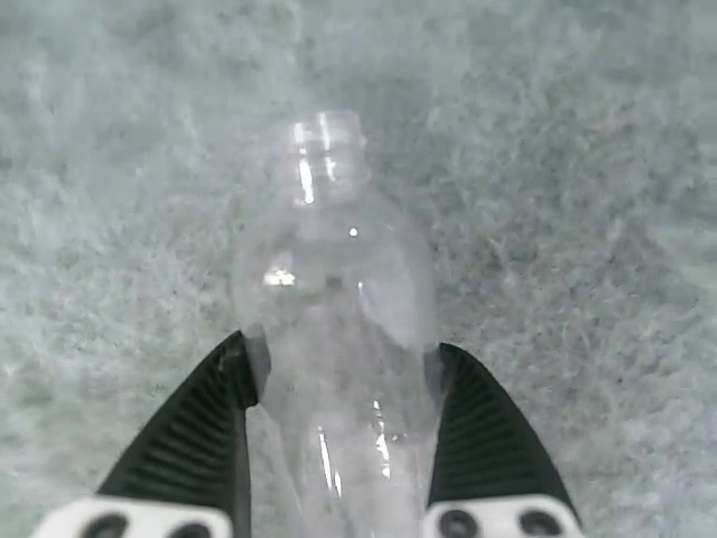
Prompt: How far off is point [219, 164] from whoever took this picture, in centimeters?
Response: Approximately 12.7 cm.

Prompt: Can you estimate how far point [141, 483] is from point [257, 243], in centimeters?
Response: Best guess: 5.9 cm.

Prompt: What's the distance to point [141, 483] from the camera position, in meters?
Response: The camera is 0.082 m from point [141, 483].

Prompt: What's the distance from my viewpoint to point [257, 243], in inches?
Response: 4.9 in, roughly.

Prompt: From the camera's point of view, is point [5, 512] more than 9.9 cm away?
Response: Yes

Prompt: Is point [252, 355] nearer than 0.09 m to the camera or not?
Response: No

